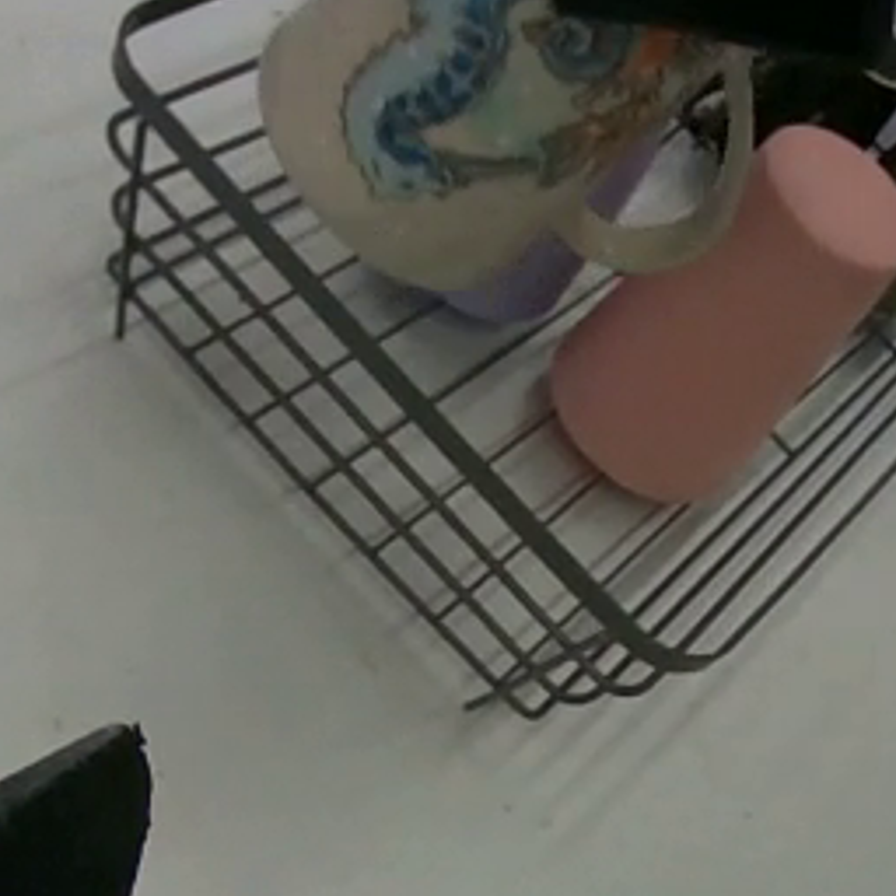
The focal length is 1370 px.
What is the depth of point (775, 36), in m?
0.287
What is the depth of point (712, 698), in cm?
52.5
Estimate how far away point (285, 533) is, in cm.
46.0
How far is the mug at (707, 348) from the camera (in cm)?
49.1
